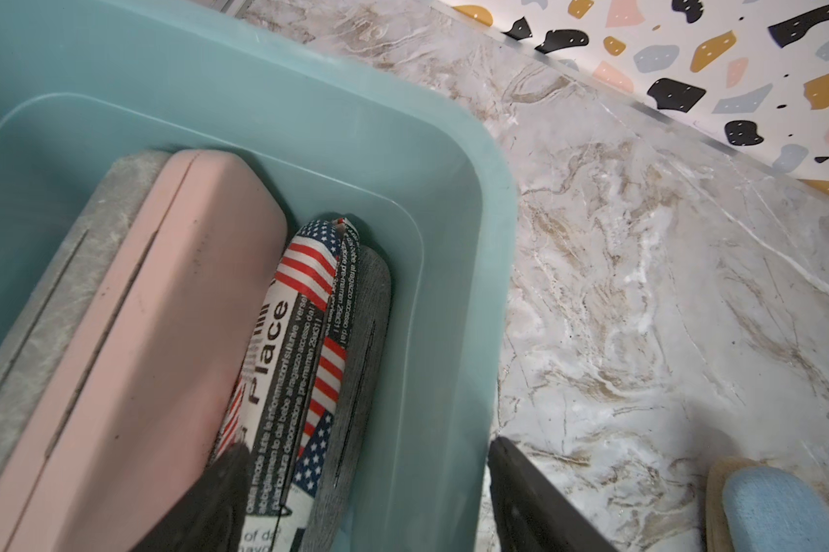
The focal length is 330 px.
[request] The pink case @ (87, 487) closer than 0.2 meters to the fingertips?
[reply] yep
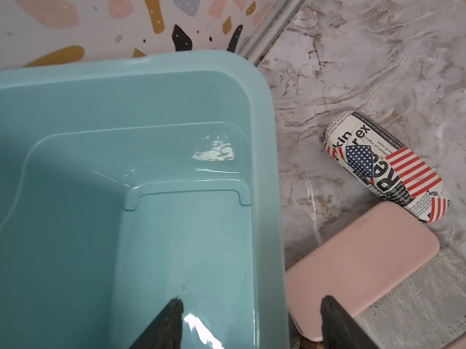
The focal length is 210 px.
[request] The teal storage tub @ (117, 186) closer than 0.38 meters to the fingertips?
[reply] yep
